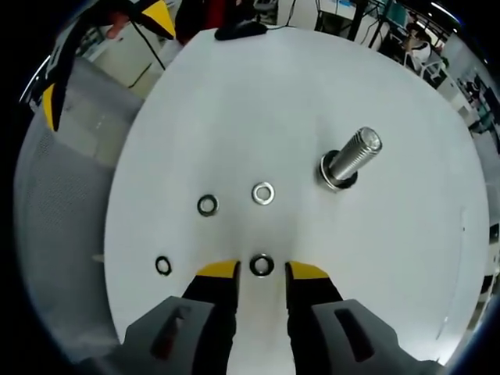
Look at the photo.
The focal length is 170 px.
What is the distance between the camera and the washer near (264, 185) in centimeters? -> About 14.1cm.
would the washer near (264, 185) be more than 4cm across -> No.
